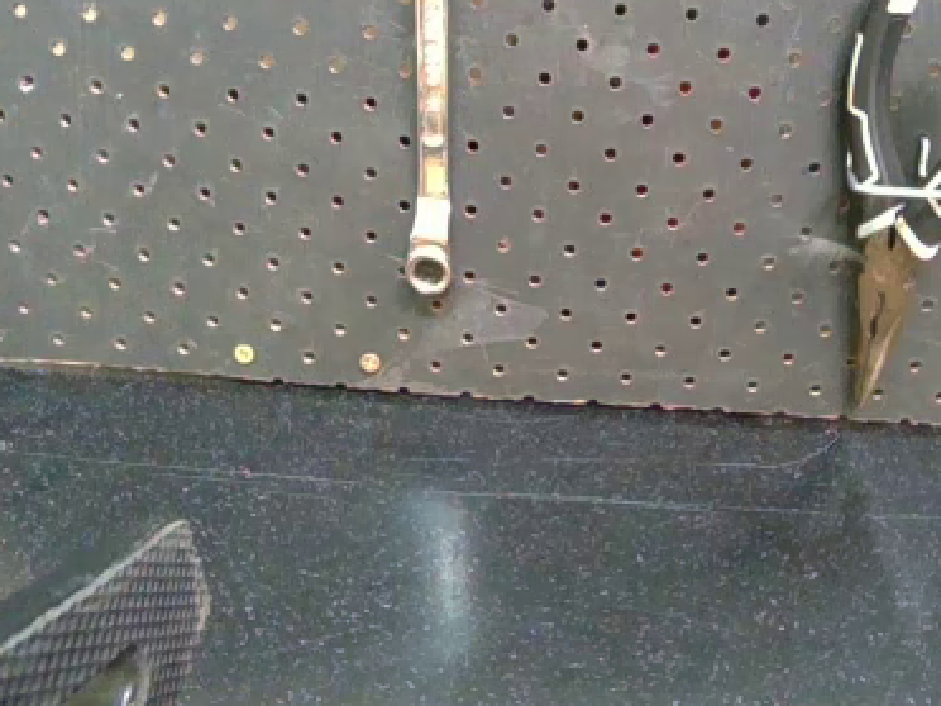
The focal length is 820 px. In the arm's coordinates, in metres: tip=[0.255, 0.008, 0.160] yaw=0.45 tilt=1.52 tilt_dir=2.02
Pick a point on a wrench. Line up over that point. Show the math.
Wrench: pixel (428, 44)
Spot straight below the gripper: below the image
Error right in the image ≈ -0.068 m
Error up in the image ≈ 0.224 m
Image right, in the arm's axes = (cos(yaw), sin(yaw)) = (cos(0.45), sin(0.45)) = (0.900, 0.435)
Image up, in the arm's axes = (-sin(yaw), cos(yaw)) = (-0.435, 0.900)
Move = error right × image right + error up × image up = -0.068 × (0.900, 0.435) + 0.224 × (-0.435, 0.900) = (-0.159, 0.172) m
New position = tip + move = (0.255, 0.008) + (-0.159, 0.172) = (0.096, 0.180) m
Length of the move = √((-0.159)² + 0.172²) = 0.234 m
Lined up already (within 0.02 m)? 0.234 ≥ 0.02, so no
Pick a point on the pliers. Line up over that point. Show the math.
Pliers: pixel (876, 87)
Spot straight below the gripper: below the image
Error right in the image ≈ 0.093 m
Error up in the image ≈ 0.224 m
Image right, in the arm's axes = (cos(yaw), sin(yaw)) = (cos(0.45), sin(0.45)) = (0.900, 0.435)
Image up, in the arm's axes = (-sin(yaw), cos(yaw)) = (-0.435, 0.900)
Move = error right × image right + error up × image up = 0.093 × (0.900, 0.435) + 0.224 × (-0.435, 0.900) = (-0.014, 0.242) m
New position = tip + move = (0.255, 0.008) + (-0.014, 0.242) = (0.241, 0.250) m
Length of the move = √((-0.014)² + 0.242²) = 0.242 m
Lined up already (within 0.02 m)? 0.242 ≥ 0.02, so no
